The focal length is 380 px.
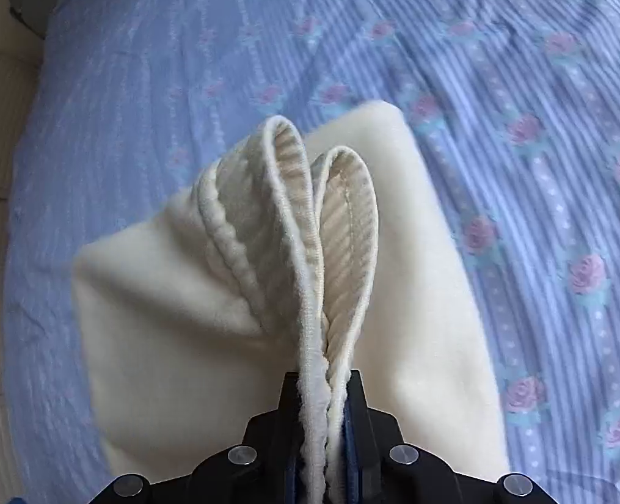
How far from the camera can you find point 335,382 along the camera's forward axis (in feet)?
0.345

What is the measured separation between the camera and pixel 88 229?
0.436 m

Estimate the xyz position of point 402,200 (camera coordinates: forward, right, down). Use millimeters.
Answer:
(178, 45, -26)

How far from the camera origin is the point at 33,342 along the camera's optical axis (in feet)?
1.773

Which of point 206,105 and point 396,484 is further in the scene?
point 206,105

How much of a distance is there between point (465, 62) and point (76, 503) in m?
0.708

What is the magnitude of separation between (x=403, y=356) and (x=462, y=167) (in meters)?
0.116

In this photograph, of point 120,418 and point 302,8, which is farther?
point 302,8

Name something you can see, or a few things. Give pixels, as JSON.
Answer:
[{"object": "ribbed waistband", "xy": [315, 239]}]

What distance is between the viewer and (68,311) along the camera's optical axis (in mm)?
446

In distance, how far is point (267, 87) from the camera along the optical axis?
297mm

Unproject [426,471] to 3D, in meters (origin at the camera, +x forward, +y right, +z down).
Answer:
(0.068, 0.025, 0.047)

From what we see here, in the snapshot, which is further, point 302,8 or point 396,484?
point 302,8

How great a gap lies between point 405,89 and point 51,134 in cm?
75.2

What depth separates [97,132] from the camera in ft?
1.560

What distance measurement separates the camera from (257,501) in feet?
0.217

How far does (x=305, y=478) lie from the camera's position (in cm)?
8.2

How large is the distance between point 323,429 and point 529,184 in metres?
0.171
